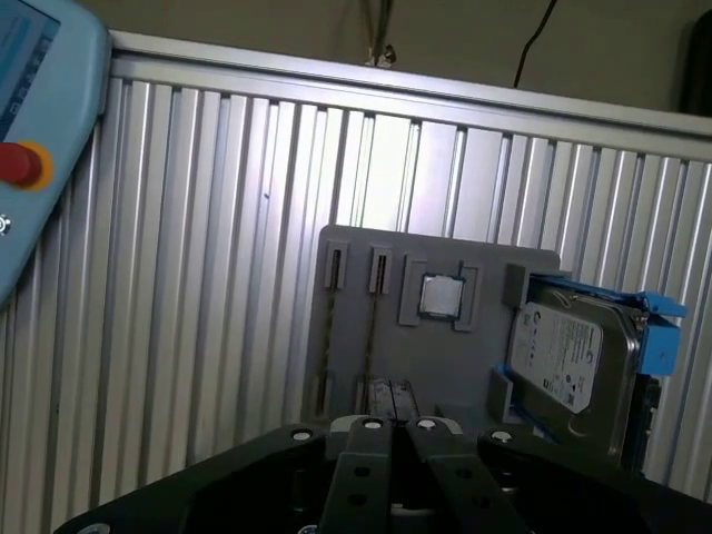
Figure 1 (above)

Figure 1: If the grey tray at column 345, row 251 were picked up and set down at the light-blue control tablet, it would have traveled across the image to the left.
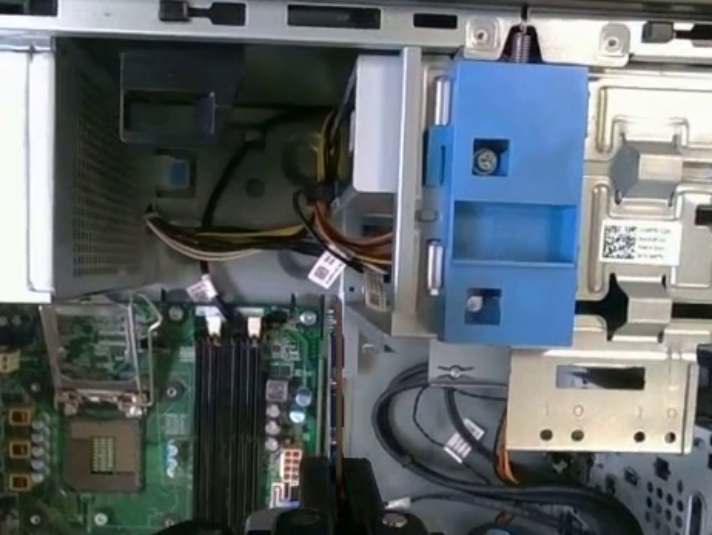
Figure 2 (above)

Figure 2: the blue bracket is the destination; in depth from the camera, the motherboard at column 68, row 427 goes closer
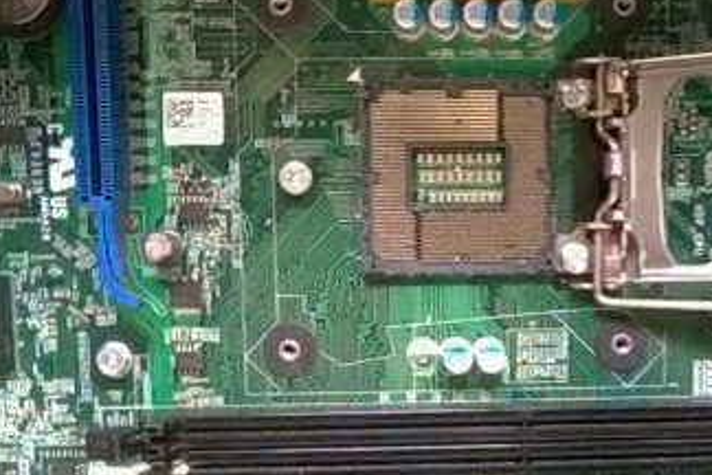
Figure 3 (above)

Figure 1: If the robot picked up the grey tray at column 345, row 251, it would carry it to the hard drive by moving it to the right in the frame.
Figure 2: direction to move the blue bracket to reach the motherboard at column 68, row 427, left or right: left
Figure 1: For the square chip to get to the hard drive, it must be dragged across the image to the right.
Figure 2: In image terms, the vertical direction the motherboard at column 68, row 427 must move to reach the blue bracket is up.
